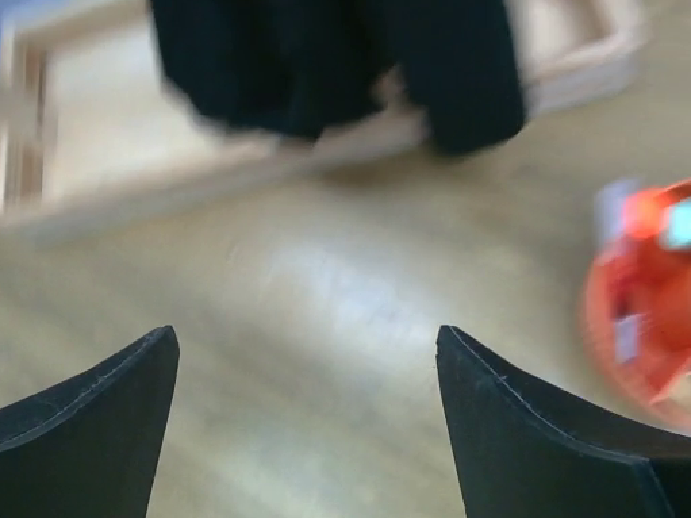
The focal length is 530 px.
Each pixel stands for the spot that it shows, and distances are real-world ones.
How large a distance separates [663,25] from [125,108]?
49.7cm

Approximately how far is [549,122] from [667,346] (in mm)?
202

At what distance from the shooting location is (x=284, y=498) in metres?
0.408

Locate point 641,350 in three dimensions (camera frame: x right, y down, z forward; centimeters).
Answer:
(17.6, 5.5, 31.8)

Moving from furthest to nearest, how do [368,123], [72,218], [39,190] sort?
1. [39,190]
2. [72,218]
3. [368,123]

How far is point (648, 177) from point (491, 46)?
0.213 metres

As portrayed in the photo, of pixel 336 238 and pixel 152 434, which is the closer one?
pixel 152 434

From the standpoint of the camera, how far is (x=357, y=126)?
41.4cm

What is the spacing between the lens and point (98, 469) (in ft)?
0.313

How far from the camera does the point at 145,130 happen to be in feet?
1.734

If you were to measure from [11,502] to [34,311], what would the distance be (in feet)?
1.685

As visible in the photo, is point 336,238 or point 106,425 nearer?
point 106,425

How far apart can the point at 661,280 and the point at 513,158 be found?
0.519 ft

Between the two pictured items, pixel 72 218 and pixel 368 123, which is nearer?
pixel 368 123

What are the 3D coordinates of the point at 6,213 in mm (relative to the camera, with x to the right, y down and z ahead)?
(-318, -43, 482)

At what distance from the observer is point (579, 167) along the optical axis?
42.2 cm

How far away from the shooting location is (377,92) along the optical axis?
384 mm

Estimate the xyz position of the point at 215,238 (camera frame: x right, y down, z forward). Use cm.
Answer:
(-11.9, -1.9, 48.3)

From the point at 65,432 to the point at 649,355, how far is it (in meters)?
0.329

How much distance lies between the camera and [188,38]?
0.434 m

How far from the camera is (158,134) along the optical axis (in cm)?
52.3

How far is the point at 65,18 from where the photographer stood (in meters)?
0.546

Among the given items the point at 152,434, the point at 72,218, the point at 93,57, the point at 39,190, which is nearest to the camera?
the point at 152,434
